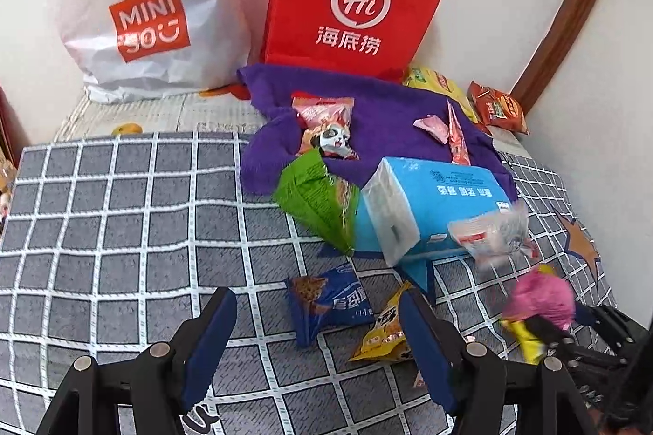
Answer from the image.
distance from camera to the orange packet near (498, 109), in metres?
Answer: 0.560
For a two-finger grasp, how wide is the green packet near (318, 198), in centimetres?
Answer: 5.3
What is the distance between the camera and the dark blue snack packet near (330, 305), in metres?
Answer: 0.201
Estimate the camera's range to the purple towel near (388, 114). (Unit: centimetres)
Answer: 41.4
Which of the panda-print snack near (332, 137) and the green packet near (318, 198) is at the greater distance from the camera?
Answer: panda-print snack
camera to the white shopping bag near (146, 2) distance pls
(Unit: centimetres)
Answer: 21.0
